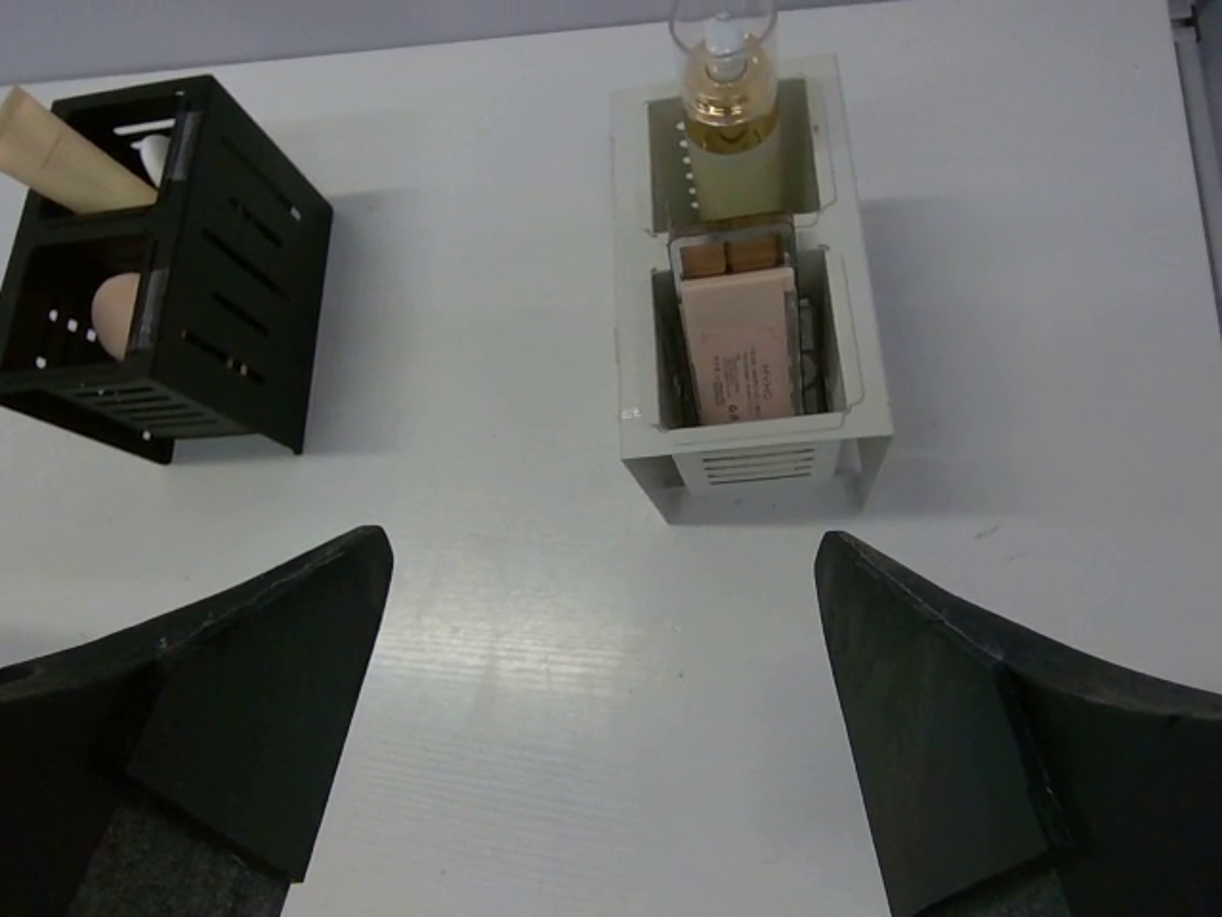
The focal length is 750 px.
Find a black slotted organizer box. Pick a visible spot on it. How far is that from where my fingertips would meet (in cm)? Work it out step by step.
Where the fingertips would meet: pixel (598, 549), depth ≈ 14.9 cm
Black slotted organizer box: pixel (226, 253), depth ≈ 42.3 cm
Ahead = object depth − fingertip depth = 42.3 − 14.9 = 27.4 cm
Right of the fingertips ≈ -22.3 cm
Down from the fingertips ≈ -13.3 cm
Distance = √(ahead² + right² + down²) = √(27.4² + (-22.3)² + (-13.3)²) = 37.7 cm
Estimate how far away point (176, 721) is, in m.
0.082
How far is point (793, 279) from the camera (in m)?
0.302
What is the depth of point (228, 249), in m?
0.425
